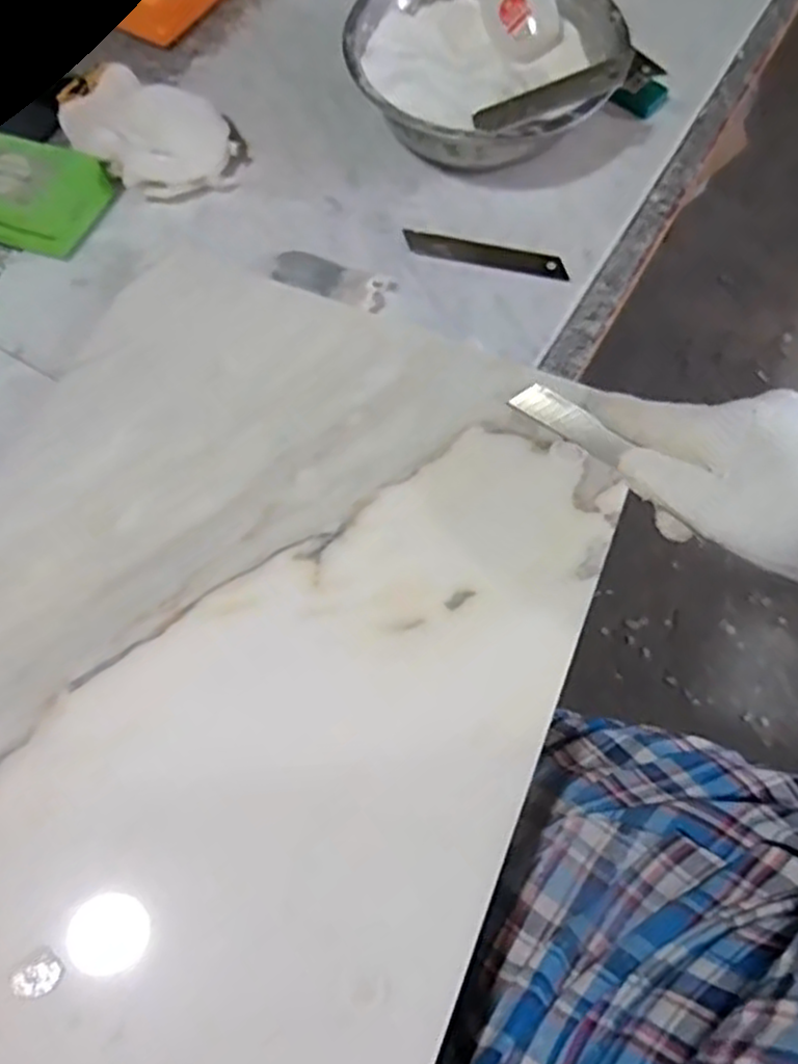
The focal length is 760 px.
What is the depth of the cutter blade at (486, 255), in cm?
45.2
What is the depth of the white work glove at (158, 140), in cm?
47.7
